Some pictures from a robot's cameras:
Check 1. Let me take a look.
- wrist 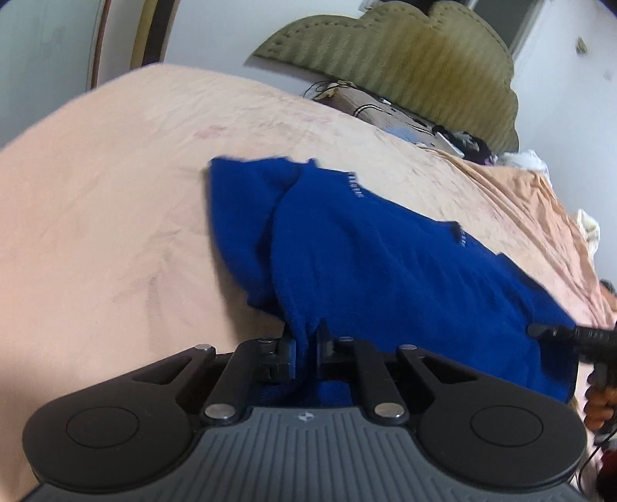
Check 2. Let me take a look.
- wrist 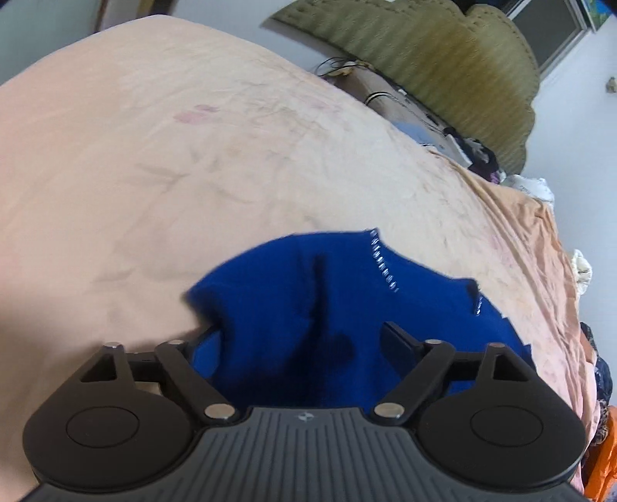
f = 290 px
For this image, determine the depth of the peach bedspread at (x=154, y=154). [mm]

181 millimetres

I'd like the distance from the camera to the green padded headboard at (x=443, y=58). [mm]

1036 millimetres

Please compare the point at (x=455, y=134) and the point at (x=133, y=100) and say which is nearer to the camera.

the point at (x=133, y=100)

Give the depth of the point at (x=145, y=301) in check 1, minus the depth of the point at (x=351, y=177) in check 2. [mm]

-170 millimetres

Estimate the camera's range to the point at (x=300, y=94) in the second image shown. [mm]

381 millimetres

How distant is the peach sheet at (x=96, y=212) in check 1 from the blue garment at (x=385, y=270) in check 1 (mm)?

207 millimetres

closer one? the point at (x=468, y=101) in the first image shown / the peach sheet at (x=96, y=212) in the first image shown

the peach sheet at (x=96, y=212) in the first image shown

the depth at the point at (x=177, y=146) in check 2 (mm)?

196 millimetres

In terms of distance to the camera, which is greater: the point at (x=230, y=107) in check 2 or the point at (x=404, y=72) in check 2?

the point at (x=404, y=72) in check 2

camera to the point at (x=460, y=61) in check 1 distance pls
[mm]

1156 millimetres

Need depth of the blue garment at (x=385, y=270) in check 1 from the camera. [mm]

185 millimetres

